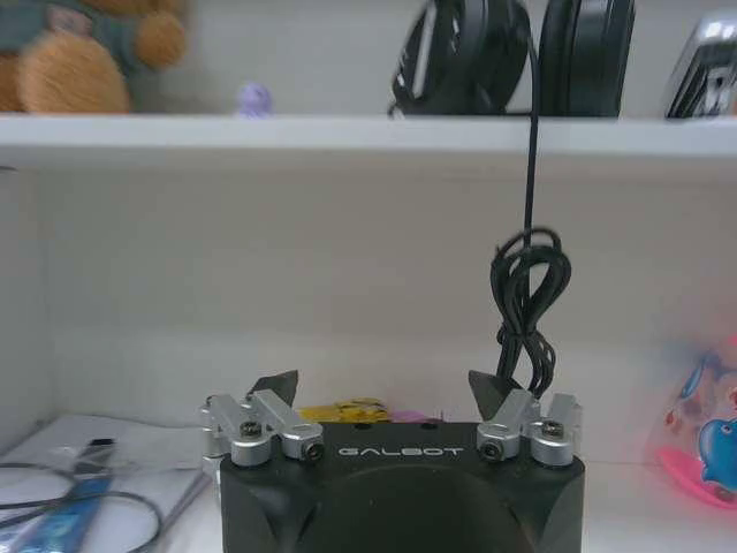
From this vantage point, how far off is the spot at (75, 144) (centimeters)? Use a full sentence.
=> The distance from the camera to the spot at (75, 144) is 27.7 centimetres.
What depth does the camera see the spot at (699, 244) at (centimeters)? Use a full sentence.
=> The spot at (699, 244) appears at a camera distance of 48.7 centimetres.
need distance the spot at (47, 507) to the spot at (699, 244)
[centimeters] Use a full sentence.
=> Between the spot at (47, 507) and the spot at (699, 244), the distance is 68.5 centimetres.
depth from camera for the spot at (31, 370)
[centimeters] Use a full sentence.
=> From where the picture was taken, the spot at (31, 370) is about 53.4 centimetres away.
